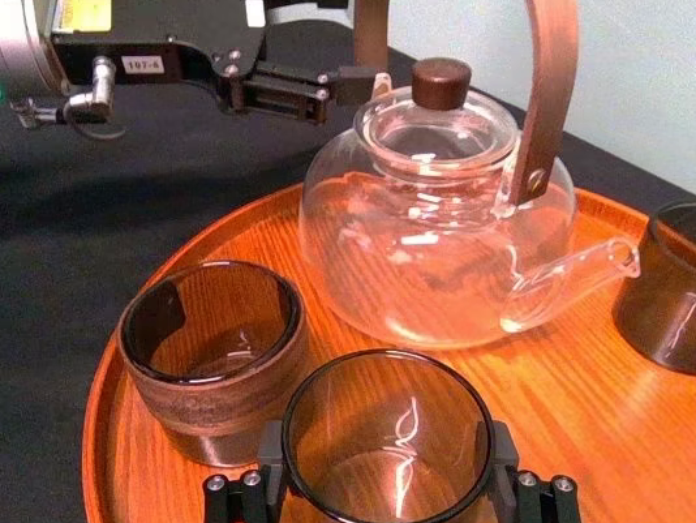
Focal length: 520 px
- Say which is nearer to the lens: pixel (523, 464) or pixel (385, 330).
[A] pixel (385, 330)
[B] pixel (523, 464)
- B
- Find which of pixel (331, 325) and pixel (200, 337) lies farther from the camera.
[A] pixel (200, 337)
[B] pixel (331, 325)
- B
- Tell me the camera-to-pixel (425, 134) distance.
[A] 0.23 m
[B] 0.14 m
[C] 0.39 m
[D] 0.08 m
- A
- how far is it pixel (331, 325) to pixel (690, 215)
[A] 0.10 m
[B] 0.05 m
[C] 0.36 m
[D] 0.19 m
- D
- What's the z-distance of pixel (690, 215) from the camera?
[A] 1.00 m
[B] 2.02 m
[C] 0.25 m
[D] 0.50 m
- C
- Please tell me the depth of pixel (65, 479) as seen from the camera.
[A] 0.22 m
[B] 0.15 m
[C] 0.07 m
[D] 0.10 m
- A
